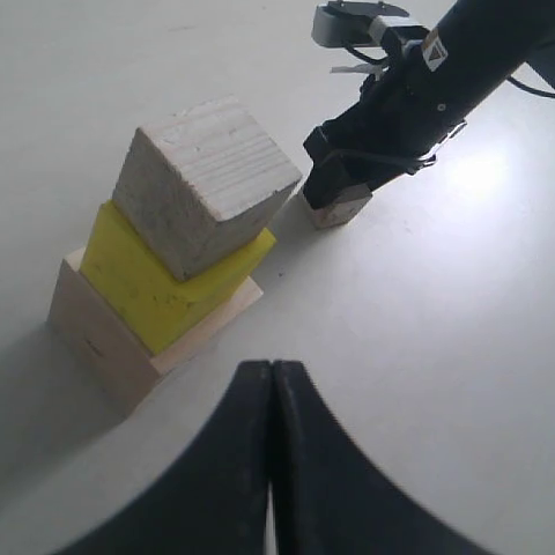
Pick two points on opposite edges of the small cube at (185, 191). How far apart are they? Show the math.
Physical span ≈ 6.8 cm
Opposite edges: (139, 233), (260, 126)
Apparent span = sqrt((260 - 139)^2 + (233 - 126)^2) = 162 px
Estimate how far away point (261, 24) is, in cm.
59.5
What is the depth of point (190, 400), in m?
0.362
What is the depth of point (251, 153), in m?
0.228
